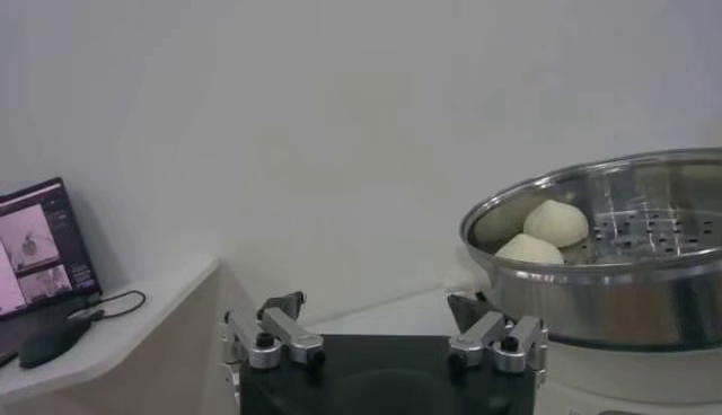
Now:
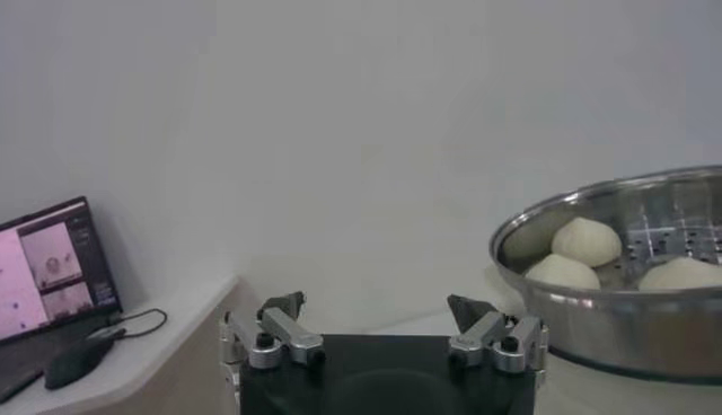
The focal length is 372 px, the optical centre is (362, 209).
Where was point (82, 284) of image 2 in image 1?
[60, 267]
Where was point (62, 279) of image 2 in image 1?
[39, 261]
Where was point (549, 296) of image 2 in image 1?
[514, 272]
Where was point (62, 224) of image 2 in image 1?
[38, 206]
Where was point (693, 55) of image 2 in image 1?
[664, 45]
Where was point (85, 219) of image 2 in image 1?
[61, 201]
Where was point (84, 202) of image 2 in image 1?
[60, 183]
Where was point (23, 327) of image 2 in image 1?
[0, 310]
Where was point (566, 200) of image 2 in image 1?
[537, 184]
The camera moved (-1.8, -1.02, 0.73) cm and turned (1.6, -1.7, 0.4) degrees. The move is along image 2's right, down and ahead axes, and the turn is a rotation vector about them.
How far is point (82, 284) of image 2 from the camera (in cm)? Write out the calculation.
Match in image 1: (60, 267)
Lens distortion: small
Without the rotation = (60, 267) rotated by (-1.6, 1.7, -0.4) degrees = (77, 278)
Disparity in y = 278 - 284 = -6 px, too small to triangulate
Depth by eye ≈ 74.7 cm
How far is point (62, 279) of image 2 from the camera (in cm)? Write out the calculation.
Match in image 1: (39, 261)
Lens distortion: small
Without the rotation = (39, 261) rotated by (-1.6, 1.7, -0.4) degrees = (57, 272)
Disparity in y = 272 - 279 = -7 px, too small to triangulate
Depth by eye ≈ 75.0 cm
